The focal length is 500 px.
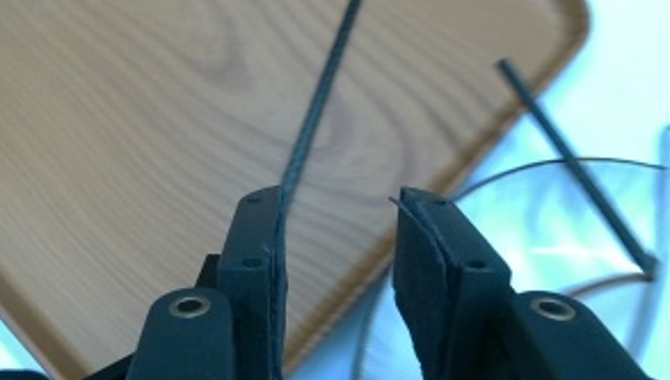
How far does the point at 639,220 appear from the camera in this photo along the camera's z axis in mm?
185

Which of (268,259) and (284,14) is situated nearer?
(268,259)

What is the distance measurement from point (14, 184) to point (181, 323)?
0.145 metres

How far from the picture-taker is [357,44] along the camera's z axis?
0.219 meters

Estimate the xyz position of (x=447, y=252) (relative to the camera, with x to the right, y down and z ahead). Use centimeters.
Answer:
(1.8, 1.0, 8.0)

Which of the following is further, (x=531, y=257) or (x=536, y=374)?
(x=531, y=257)

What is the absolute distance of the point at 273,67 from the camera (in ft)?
0.682

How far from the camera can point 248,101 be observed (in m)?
0.200

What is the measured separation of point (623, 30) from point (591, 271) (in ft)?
0.426

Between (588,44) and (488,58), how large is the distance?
0.053m

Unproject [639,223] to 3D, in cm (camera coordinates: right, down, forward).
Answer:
(10.9, 1.2, 18.5)

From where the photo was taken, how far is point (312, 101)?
204 millimetres

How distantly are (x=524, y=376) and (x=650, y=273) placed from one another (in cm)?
6.3

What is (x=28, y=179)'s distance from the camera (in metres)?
0.173

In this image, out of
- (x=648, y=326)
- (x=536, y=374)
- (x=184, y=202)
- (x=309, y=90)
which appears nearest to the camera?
(x=536, y=374)

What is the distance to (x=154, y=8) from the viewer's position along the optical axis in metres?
0.213

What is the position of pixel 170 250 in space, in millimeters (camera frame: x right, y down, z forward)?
(-58, 21, 170)

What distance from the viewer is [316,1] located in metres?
0.226

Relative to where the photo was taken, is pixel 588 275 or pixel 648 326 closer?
pixel 648 326

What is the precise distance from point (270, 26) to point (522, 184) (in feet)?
0.401

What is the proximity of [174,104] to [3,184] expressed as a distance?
0.069 m

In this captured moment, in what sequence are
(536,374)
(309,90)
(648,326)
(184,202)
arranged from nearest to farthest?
(536,374), (648,326), (184,202), (309,90)

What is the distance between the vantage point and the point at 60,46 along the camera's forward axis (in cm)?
19.8
